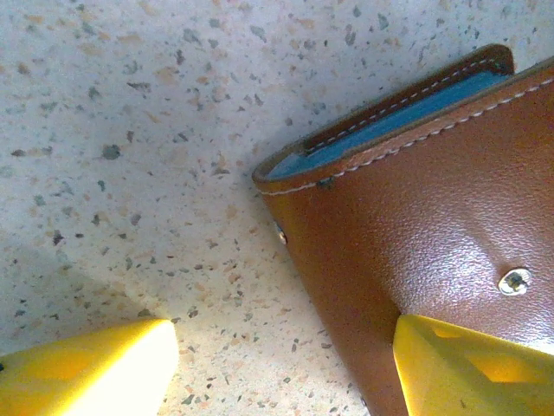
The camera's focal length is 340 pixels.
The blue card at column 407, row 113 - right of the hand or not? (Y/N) Y
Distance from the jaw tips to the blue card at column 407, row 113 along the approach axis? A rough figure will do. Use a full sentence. The forward distance from the fingertips along the tool axis to the blue card at column 407, row 113 is 2 cm.
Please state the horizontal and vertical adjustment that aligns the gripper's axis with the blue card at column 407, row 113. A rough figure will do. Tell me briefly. Move the gripper 3 cm right and 6 cm up.
